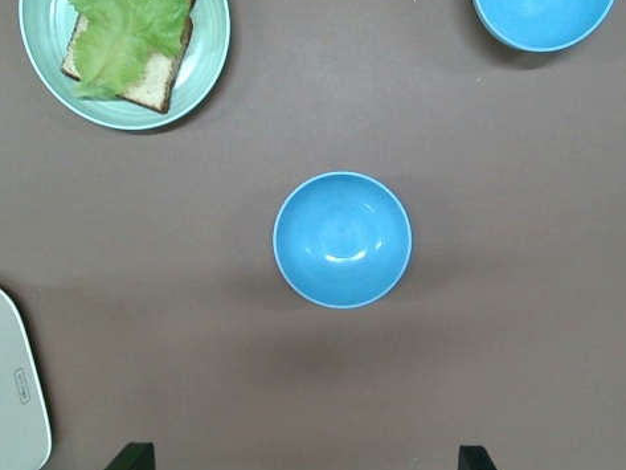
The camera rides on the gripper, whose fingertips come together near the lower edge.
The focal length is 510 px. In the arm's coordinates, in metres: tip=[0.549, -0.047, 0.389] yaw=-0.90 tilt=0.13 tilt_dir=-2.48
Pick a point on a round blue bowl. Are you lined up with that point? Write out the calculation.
Round blue bowl: at (343, 238)
Where the gripper would land: (331, 243)
Offset right in the image ≈ 0.012 m
Offset up in the image ≈ 0.004 m
Image right, in the arm's axes = (cos(yaw), sin(yaw)) = (cos(-0.90), sin(-0.90)) = (0.622, -0.783)
Image up, in the arm's axes = (-sin(yaw), cos(yaw)) = (0.783, 0.622)
Move = offset right × image right + offset up × image up = 0.012 × (0.622, -0.783) + 0.004 × (0.783, 0.622) = (0.011, -0.007) m
Goal = tip + move = (0.549, -0.047) + (0.011, -0.007) = (0.560, -0.054) m
Distance to move = √(0.011² + (-0.007)²) = 0.013 m
Lined up (within 0.02 m)? 0.013 < 0.02, so yes
